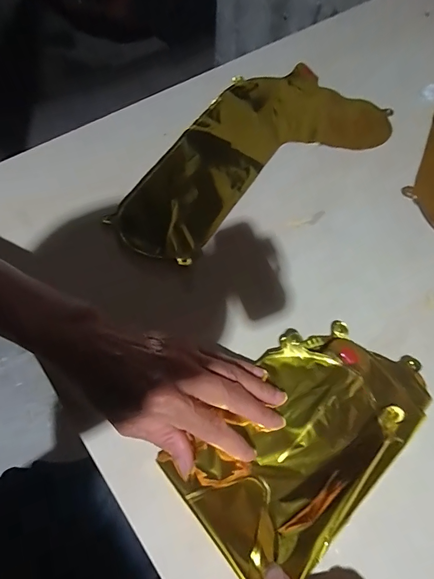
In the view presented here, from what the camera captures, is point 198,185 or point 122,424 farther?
point 198,185

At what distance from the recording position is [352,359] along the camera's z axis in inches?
12.86

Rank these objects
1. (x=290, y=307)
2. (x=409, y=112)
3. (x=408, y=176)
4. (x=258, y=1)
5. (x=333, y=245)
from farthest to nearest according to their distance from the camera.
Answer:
(x=258, y=1) > (x=409, y=112) > (x=408, y=176) > (x=333, y=245) > (x=290, y=307)

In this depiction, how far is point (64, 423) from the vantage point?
3.546ft

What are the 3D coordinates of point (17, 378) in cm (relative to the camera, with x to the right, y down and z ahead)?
(-65.4, 29.2, 114.4)

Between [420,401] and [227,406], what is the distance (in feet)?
0.589

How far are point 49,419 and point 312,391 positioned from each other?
1.045 m

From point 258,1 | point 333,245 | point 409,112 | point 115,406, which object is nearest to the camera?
point 115,406

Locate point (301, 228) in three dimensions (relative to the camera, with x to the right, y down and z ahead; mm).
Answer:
(101, -73, 417)

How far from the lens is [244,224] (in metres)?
0.414

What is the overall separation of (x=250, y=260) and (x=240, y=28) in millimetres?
1083

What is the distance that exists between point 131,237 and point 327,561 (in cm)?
34.6

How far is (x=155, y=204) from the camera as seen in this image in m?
0.422

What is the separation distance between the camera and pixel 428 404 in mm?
315

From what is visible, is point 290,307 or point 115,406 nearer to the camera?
point 115,406

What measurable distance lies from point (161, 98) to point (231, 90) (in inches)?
4.29

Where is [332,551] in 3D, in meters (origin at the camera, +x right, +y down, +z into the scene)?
(0.089, 0.201, 0.268)

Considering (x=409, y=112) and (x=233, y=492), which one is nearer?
(x=233, y=492)

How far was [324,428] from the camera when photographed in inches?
11.91

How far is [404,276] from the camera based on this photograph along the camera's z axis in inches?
15.06

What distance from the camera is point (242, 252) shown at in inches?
15.55

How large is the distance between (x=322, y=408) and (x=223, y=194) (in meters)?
0.279

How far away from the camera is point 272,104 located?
20.13 inches
